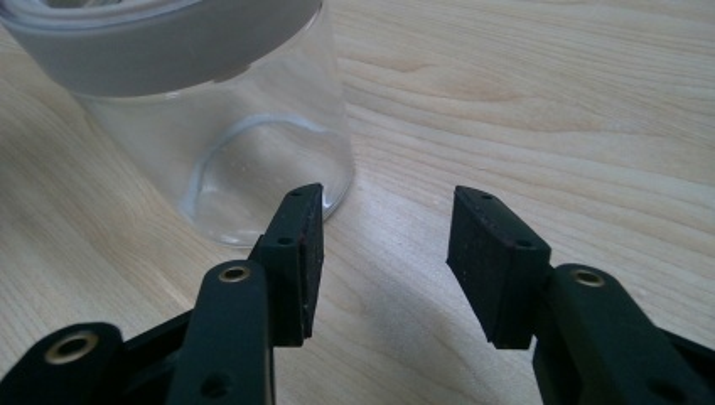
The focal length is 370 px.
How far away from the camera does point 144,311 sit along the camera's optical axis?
134 mm

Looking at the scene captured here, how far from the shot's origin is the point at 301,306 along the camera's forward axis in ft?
0.247

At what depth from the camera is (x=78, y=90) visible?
0.084 m

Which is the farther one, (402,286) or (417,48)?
(417,48)

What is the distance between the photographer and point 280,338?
3.03 inches

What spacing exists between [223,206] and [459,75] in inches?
5.41

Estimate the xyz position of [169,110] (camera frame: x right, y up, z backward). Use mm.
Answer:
(-46, 22, -89)

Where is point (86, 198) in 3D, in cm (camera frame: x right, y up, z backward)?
(-12.7, 0.2, -17.1)

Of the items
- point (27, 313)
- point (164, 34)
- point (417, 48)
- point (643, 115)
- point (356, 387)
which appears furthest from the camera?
point (417, 48)

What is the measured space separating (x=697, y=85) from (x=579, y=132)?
2.55 inches

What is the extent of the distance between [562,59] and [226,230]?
0.608 feet

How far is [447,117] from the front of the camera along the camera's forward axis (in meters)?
0.175

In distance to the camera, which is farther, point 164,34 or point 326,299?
point 326,299

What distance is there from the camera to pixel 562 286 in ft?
0.217

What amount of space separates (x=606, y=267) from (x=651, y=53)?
133mm

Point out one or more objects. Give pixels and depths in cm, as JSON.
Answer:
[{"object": "jar", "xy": [245, 118], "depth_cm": 10.0}]

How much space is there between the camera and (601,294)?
0.209 ft

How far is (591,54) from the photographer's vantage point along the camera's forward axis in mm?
190
